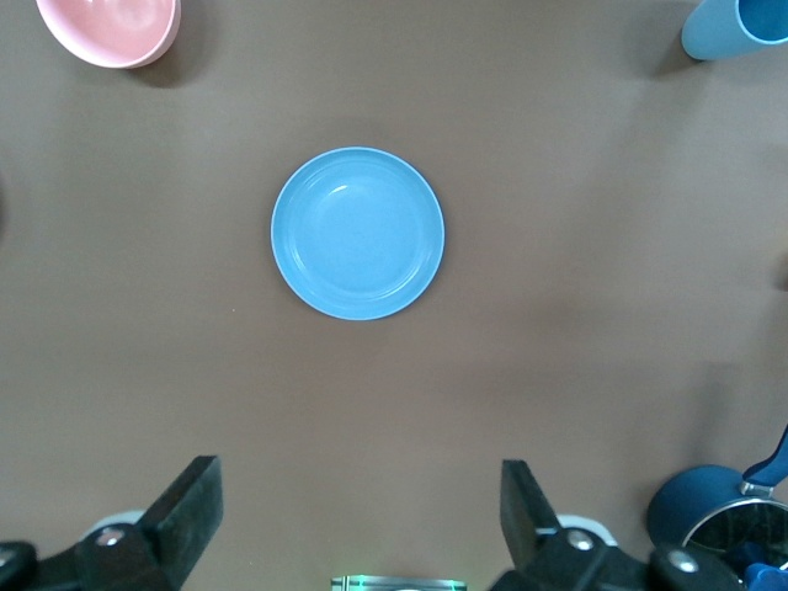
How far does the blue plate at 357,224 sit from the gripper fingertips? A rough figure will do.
0.42 meters

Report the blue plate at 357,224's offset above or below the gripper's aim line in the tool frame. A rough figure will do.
up by 0.10 meters

